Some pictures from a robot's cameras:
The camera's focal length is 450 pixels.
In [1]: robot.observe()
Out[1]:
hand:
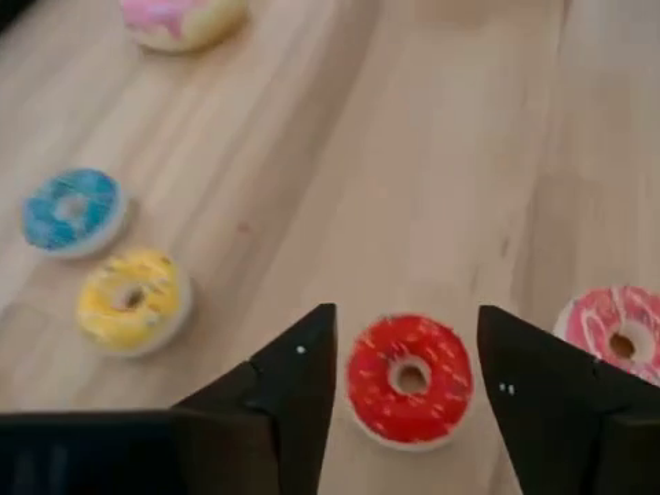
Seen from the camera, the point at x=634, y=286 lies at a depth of 17 cm.
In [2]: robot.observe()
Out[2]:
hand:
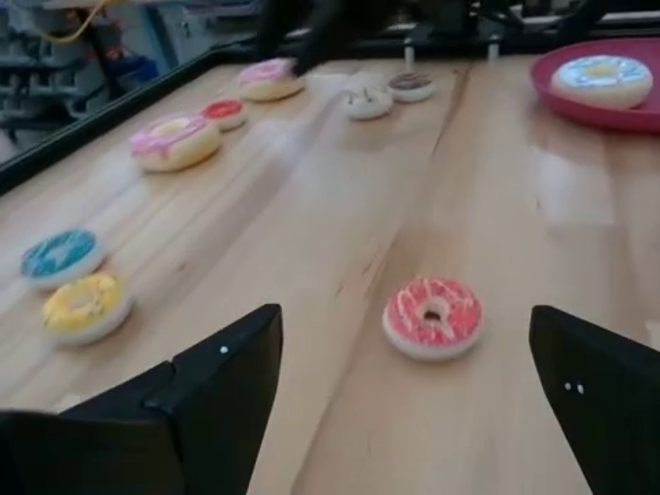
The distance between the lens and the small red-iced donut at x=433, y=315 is 22 cm.
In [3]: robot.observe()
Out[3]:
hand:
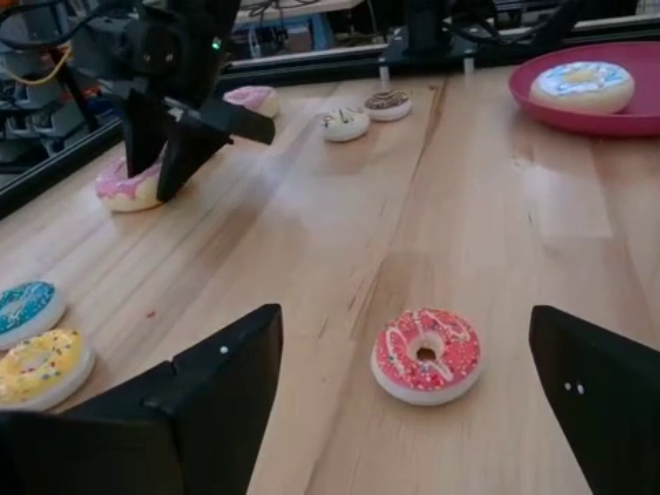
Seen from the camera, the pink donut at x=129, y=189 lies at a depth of 39 cm.
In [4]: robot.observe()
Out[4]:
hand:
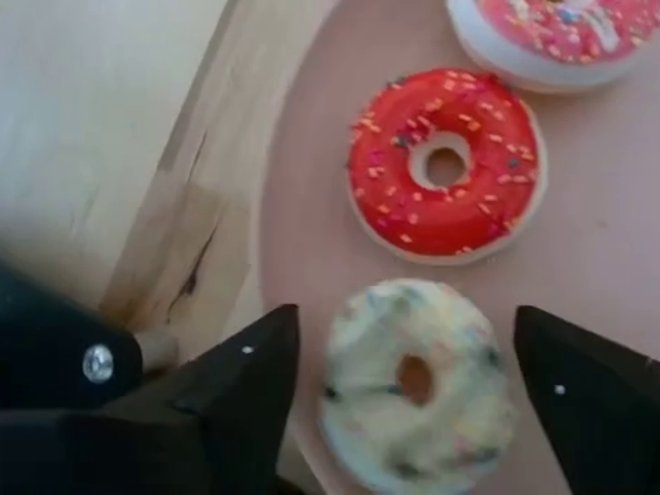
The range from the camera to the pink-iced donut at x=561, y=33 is 10 cm.
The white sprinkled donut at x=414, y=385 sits 10 cm from the camera.
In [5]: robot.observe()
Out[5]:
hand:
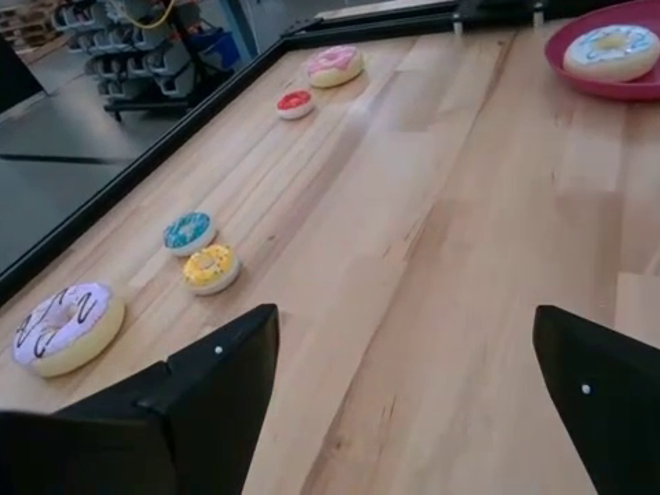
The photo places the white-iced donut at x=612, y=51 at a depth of 39 cm.
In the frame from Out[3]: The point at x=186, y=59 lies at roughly 34 cm from the camera.
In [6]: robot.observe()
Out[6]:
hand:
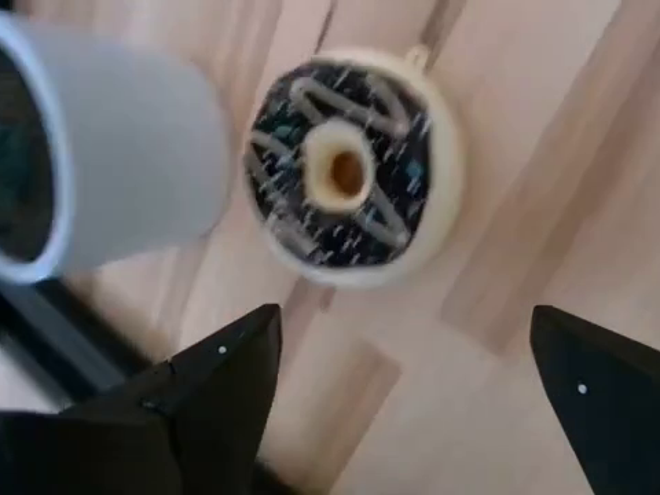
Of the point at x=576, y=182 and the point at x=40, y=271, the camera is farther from the point at x=40, y=271.
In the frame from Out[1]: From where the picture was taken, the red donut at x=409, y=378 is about 15 cm away.
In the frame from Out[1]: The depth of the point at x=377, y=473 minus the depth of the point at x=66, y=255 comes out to -6 cm.
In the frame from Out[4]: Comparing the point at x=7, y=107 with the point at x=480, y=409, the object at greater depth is the point at x=7, y=107.
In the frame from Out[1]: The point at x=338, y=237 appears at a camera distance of 21 cm.
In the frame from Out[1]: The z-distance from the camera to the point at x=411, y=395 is 15 cm.
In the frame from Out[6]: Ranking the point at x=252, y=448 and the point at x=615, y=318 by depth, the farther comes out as the point at x=615, y=318.
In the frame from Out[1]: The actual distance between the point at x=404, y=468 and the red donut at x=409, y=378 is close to 3 cm.
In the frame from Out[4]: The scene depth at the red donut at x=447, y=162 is 11 cm.
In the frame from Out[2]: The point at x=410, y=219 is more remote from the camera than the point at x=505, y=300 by 7 cm.
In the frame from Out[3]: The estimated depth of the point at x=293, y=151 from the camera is 43 cm.
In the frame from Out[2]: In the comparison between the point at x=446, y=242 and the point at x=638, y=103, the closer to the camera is the point at x=446, y=242.
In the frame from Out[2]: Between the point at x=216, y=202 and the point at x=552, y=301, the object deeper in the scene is the point at x=216, y=202.
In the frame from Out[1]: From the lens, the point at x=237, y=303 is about 20 cm away.
